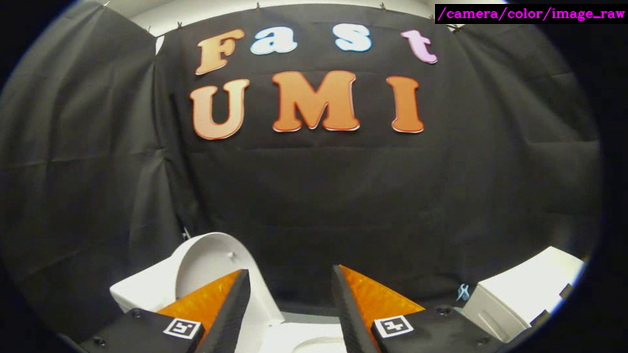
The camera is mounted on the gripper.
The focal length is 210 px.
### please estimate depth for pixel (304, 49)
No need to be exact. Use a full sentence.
Relative to the camera, pixel (304, 49) sits at a depth of 99 centimeters.

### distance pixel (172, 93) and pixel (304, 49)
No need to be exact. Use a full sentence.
A string stretched from pixel (172, 93) to pixel (304, 49) would measure 85 centimeters.

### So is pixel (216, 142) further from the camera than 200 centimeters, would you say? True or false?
False.

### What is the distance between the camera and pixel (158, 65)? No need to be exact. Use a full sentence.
The depth of pixel (158, 65) is 93 centimeters.

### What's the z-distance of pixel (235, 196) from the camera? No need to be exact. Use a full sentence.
Looking through the camera, pixel (235, 196) is about 106 centimeters away.

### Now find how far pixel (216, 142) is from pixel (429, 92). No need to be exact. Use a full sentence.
As the crow flies, pixel (429, 92) to pixel (216, 142) is 121 centimeters.

